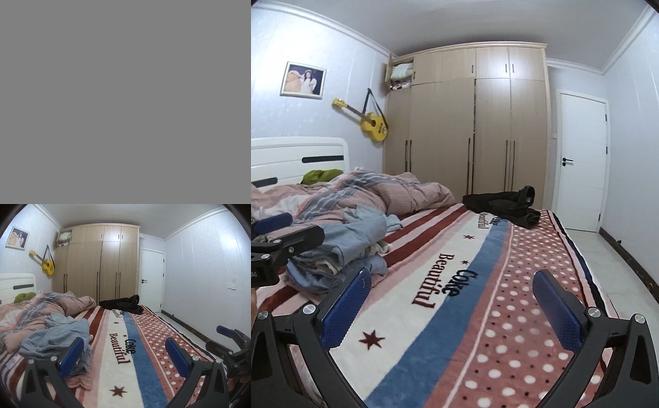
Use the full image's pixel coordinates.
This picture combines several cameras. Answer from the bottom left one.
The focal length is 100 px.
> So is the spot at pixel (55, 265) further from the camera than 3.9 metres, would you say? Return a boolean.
false
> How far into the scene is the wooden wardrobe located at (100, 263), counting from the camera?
1.9 metres
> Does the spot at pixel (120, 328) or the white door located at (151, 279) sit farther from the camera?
the white door located at (151, 279)
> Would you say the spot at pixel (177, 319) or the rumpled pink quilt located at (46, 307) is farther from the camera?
the spot at pixel (177, 319)
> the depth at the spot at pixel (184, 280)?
1.9 metres
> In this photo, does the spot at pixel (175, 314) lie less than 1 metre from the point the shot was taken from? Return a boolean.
false
